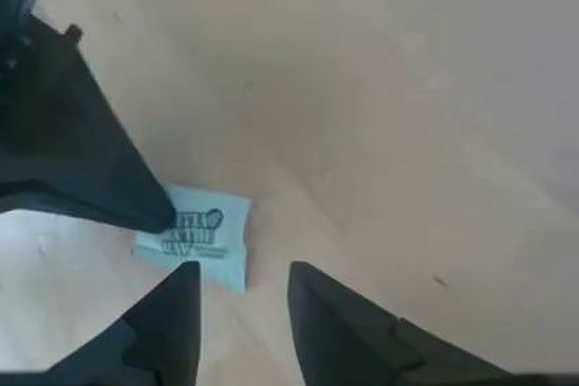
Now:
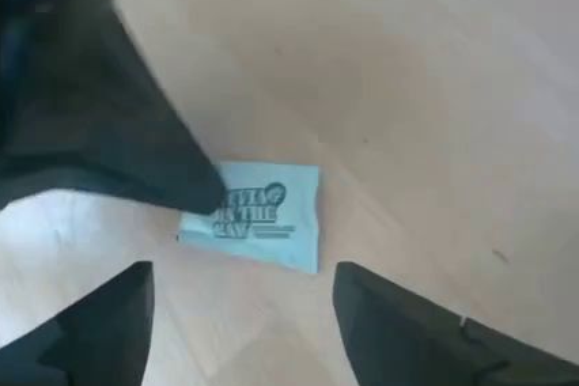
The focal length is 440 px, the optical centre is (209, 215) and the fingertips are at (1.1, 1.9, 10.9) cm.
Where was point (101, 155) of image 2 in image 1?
[62, 182]
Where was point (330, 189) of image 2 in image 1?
[260, 219]
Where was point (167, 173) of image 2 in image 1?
[124, 194]
